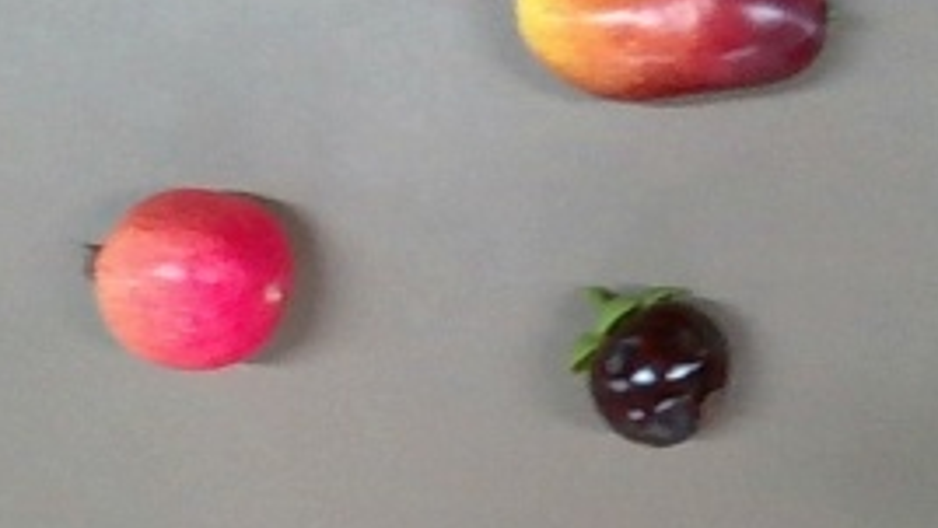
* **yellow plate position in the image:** can't see any yellow plate
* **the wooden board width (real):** wooden board not found
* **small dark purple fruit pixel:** [659, 365]
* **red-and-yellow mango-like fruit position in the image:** [673, 15]
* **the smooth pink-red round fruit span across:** 8.2 cm
